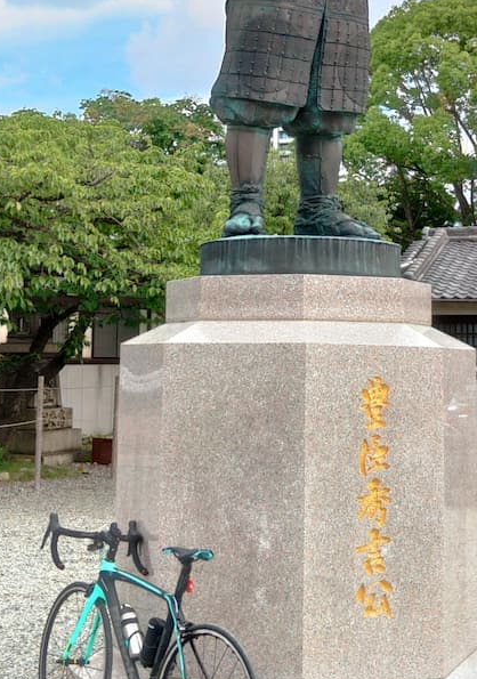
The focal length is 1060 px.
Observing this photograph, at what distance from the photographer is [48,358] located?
1794 cm

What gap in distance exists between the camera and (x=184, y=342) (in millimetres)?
4166

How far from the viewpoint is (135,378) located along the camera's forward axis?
176 inches

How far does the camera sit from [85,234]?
1128 centimetres

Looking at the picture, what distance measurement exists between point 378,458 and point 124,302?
9680mm

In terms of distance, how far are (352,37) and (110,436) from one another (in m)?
13.5

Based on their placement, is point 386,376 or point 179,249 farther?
point 179,249

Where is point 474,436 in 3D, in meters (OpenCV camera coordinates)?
(1.03, 0.42, 4.66)

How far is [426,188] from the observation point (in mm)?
27857

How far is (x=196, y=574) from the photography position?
413cm

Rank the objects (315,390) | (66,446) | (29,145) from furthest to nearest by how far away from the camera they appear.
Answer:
(66,446) → (29,145) → (315,390)

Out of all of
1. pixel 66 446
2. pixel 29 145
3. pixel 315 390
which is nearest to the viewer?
pixel 315 390

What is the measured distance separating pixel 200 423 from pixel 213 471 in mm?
187

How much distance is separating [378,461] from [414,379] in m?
0.35

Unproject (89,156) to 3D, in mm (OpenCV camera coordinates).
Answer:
(-1730, -2124, 12355)

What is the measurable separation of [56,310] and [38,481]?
7.69 ft

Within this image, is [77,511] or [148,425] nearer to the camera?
[148,425]

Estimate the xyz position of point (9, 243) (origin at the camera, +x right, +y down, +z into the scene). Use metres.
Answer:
(-2.38, -1.01, 11.20)

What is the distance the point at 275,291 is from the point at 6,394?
12.4 m

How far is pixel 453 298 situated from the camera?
19470 mm

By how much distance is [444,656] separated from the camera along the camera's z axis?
13.6ft

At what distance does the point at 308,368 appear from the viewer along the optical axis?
397 cm

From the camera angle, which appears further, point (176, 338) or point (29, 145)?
point (29, 145)
